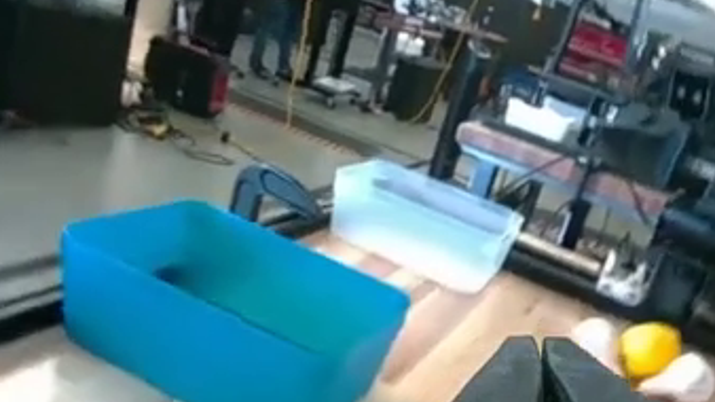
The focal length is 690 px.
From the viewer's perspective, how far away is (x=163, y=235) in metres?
0.502

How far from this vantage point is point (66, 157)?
11.062 feet

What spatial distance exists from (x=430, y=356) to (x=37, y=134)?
3.404 meters

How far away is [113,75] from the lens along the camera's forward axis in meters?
3.867

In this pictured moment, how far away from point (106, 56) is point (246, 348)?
372.8 centimetres

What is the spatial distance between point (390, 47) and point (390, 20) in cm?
19.8

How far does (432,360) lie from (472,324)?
3.79 inches

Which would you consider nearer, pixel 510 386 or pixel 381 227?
pixel 510 386

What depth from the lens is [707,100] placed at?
1.817 ft

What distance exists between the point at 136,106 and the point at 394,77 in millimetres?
2015

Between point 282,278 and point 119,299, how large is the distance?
0.403 feet

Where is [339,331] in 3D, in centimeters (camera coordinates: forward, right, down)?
(48.1, -1.1, 9.1)

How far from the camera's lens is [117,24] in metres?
3.804

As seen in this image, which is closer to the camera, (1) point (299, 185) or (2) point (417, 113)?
(1) point (299, 185)

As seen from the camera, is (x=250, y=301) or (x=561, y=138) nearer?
(x=250, y=301)

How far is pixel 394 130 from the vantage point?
556.5cm

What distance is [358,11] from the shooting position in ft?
17.402

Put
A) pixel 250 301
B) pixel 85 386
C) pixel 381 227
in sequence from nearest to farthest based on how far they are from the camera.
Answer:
pixel 85 386 → pixel 250 301 → pixel 381 227

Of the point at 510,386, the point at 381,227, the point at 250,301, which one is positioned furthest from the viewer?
the point at 381,227

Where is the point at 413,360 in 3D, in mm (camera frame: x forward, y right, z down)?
(513, 43, 121)

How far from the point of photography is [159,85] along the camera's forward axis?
451.1 cm

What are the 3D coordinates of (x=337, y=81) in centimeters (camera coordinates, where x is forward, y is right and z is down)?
(546.3, -12.7, -91.0)

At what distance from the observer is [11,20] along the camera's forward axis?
135.59 inches
